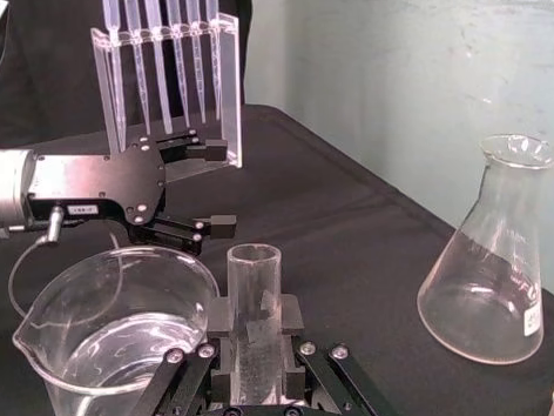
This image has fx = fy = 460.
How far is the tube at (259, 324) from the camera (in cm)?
14.7
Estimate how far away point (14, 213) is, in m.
0.323
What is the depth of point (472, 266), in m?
0.303
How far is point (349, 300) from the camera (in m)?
0.386
